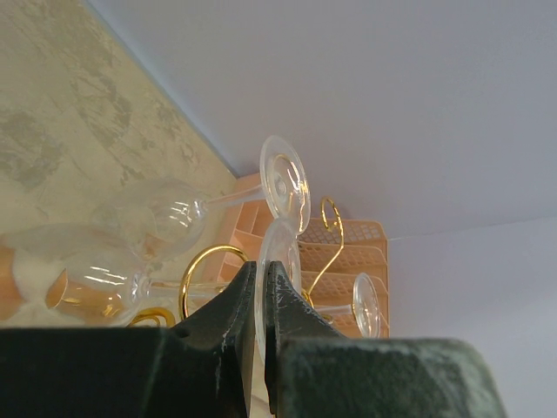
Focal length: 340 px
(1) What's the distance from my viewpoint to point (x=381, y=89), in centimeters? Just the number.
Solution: 61.0
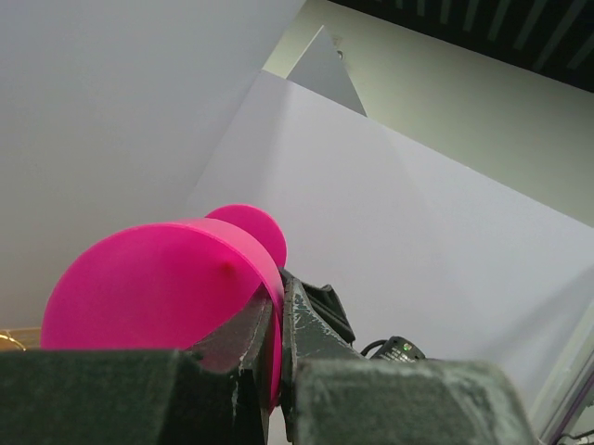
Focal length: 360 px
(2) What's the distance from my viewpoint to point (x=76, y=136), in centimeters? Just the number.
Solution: 70.2
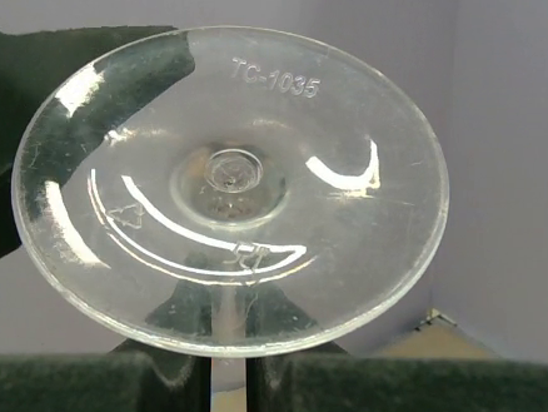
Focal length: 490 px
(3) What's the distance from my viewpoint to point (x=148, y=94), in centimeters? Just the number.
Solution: 11.5
